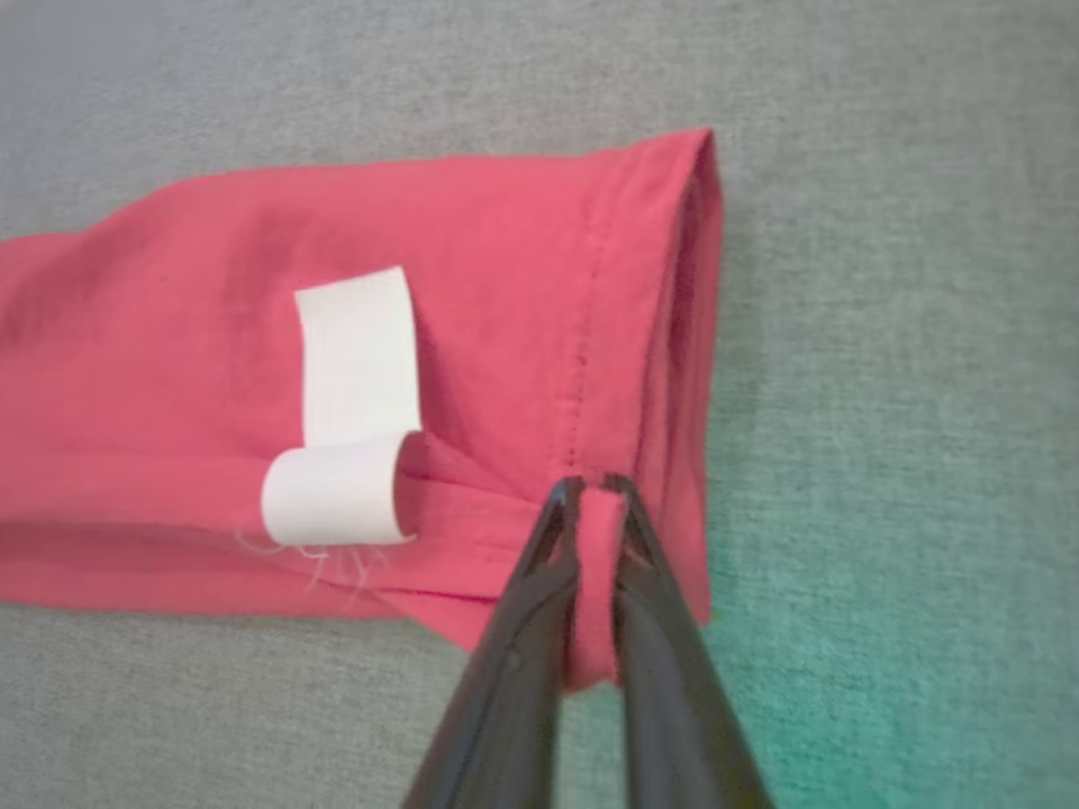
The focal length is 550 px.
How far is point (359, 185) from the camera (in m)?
0.12
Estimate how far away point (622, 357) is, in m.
0.10
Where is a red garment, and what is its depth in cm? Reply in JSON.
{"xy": [83, 355], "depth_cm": 14.6}
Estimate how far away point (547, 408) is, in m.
0.11
